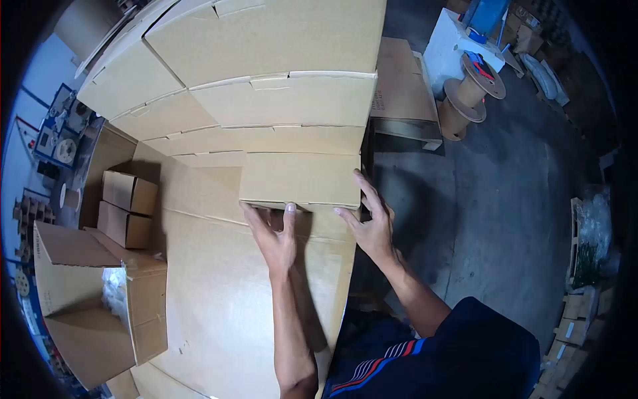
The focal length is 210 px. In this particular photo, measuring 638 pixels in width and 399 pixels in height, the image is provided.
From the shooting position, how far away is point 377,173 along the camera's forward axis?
1.255 m

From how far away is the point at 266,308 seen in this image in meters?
0.405

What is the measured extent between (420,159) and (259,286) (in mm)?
1278

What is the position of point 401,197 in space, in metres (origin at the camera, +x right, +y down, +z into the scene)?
(0.549, -0.014, 1.203)

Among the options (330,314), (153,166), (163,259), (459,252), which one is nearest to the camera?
(330,314)

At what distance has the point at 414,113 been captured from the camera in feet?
3.311

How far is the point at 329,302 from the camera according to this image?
396 millimetres

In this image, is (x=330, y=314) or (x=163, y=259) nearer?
(x=330, y=314)

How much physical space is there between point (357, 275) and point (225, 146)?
1.247 meters

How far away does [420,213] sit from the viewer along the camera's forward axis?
1.191 m

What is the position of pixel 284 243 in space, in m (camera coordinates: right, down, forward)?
(-0.050, 0.073, 0.338)

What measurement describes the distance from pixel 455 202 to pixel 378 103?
2.759ft

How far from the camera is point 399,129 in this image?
3.512 feet

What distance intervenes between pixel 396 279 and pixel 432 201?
3.466 feet

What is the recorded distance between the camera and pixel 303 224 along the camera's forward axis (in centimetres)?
43.6

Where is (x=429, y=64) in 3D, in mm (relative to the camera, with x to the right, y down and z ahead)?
(949, -1112, 1216)

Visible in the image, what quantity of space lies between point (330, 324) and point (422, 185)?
113.1cm

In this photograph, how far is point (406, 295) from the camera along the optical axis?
32.8cm

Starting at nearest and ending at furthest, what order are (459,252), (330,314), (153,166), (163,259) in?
(330,314) → (163,259) → (153,166) → (459,252)

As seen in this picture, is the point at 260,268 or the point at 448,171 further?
the point at 448,171

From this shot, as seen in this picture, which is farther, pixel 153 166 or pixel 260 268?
pixel 153 166

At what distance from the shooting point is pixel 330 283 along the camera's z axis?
401 mm

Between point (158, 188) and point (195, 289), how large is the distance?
1.025 ft
